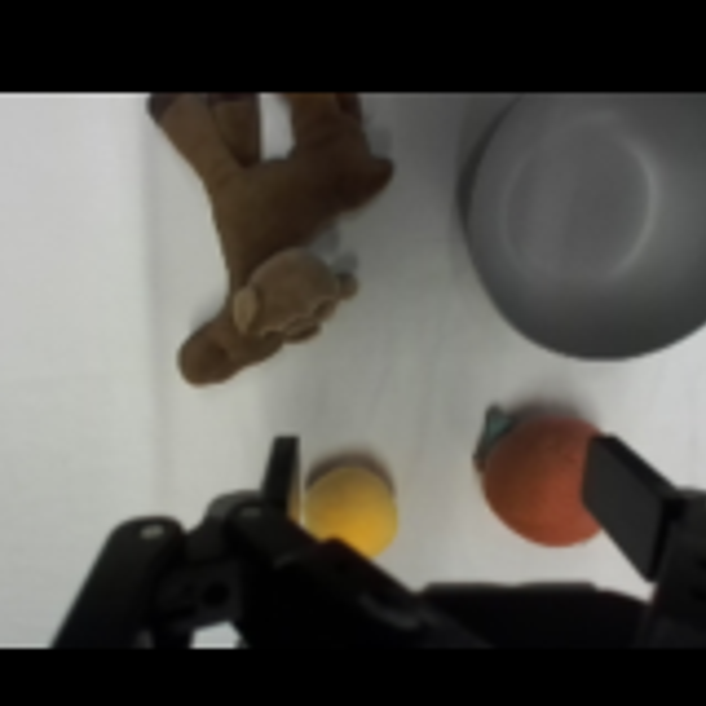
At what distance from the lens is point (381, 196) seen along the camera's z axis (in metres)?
0.365

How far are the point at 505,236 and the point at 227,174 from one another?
0.609 feet

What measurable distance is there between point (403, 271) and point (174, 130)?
0.171m

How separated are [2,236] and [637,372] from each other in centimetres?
46.1

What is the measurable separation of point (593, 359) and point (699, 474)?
0.171 metres

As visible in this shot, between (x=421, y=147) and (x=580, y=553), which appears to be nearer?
(x=421, y=147)

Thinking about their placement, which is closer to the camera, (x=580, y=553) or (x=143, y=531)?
(x=143, y=531)

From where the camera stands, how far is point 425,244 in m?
0.372

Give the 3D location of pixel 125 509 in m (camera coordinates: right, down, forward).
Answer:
(-0.181, 0.125, 0.419)

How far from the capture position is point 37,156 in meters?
0.358

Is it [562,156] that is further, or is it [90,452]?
[90,452]

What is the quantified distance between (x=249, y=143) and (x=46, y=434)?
265 mm

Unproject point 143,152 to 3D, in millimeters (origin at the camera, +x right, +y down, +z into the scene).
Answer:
(-138, -132, 358)

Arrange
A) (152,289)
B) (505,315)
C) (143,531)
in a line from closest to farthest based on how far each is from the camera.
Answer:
(143,531), (505,315), (152,289)

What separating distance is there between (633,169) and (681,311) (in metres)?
0.099

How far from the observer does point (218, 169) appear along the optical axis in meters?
0.324

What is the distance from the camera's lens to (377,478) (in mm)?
382

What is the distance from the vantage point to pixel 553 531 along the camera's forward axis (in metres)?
0.348

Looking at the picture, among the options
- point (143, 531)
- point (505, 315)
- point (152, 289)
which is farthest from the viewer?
point (152, 289)

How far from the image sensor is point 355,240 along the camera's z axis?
1.220 feet

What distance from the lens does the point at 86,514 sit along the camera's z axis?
42.0 cm

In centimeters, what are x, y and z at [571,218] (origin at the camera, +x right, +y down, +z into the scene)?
(14.7, -9.1, 36.5)

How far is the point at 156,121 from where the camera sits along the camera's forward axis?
33.8 cm
